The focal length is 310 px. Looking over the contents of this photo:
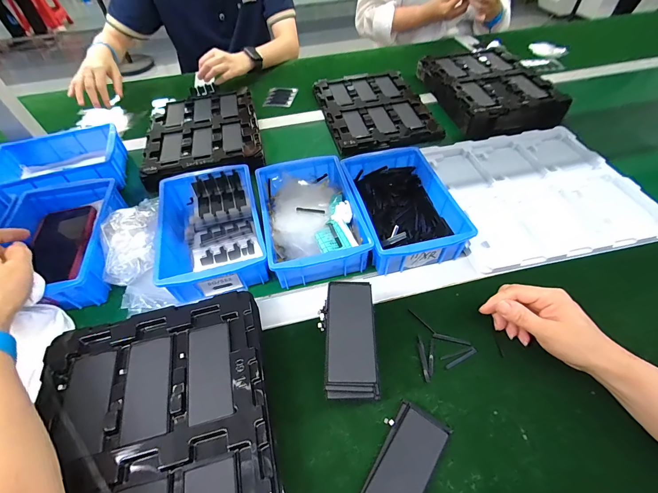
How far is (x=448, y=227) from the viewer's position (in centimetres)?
44.8

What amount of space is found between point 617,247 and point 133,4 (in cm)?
117.9

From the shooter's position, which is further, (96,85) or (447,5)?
(447,5)

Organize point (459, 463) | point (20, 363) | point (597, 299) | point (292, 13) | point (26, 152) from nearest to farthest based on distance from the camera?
point (459, 463) → point (20, 363) → point (597, 299) → point (26, 152) → point (292, 13)

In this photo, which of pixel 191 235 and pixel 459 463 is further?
pixel 191 235

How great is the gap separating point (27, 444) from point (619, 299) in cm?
65.8

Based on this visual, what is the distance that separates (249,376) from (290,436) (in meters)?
0.07

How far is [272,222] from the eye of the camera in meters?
0.45

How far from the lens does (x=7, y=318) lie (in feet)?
1.03

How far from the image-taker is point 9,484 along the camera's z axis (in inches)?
8.11

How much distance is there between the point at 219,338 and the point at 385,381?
0.19 metres

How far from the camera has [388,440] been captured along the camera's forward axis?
0.30m

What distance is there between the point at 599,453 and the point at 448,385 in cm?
14.3

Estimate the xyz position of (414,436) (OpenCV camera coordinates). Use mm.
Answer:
(83, 184, 302)

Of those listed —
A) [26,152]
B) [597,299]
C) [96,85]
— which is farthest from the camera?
[96,85]

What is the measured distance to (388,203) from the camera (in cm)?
48.8

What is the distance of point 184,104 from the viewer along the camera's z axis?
711 mm

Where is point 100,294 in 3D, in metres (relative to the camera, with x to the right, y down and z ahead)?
(-0.304, 0.064, 0.416)

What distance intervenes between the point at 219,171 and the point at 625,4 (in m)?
2.74

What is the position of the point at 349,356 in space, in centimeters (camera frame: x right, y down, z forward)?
(1.9, 10.1, 28.7)

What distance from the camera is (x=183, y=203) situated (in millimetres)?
514

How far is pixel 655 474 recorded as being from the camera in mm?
286

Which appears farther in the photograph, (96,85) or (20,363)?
(96,85)
